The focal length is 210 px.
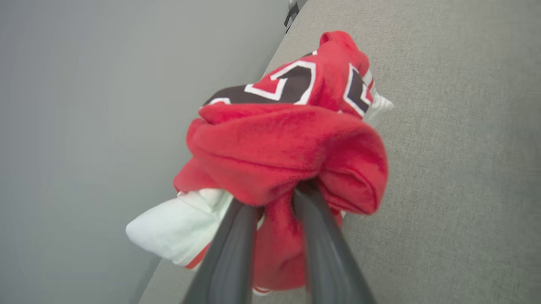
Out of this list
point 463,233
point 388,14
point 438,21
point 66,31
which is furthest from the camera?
point 388,14

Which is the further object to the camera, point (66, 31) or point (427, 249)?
point (66, 31)

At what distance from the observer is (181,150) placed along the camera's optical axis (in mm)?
526

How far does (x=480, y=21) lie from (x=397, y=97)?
19.0 cm

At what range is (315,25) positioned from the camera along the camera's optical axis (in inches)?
16.03

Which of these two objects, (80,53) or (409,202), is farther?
(80,53)

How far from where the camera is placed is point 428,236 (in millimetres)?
192

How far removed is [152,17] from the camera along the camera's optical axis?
0.371 metres

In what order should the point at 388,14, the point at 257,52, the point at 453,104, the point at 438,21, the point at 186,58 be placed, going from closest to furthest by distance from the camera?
the point at 453,104
the point at 438,21
the point at 388,14
the point at 186,58
the point at 257,52

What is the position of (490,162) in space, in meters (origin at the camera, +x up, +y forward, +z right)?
(-0.018, 0.203, 0.230)

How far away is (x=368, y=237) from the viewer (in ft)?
0.679

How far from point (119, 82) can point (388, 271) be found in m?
0.480

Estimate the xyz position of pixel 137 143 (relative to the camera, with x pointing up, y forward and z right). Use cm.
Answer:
(0.5, 42.6, -27.6)

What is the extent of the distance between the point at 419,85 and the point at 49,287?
0.717 metres

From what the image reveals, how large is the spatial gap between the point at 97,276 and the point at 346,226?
0.556 metres

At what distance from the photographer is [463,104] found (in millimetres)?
237

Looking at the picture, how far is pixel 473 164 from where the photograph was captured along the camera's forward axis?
0.680ft

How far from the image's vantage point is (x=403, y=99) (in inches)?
10.39

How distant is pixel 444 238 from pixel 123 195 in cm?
54.0

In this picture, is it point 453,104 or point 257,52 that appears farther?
point 257,52

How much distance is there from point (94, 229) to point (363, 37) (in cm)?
62.8

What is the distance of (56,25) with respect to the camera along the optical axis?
0.268m

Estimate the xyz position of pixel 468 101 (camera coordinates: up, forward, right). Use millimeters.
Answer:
(53, 237, 238)
